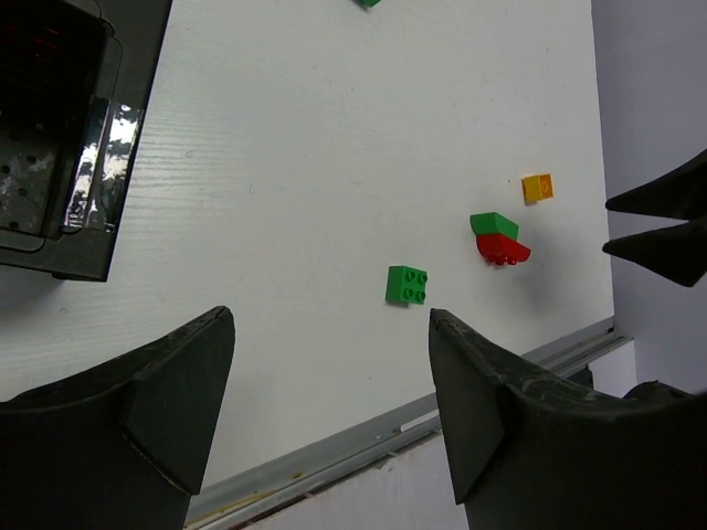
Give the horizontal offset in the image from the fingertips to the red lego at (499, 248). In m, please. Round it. right: 0.17m
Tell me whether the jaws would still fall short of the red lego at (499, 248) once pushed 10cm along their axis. yes
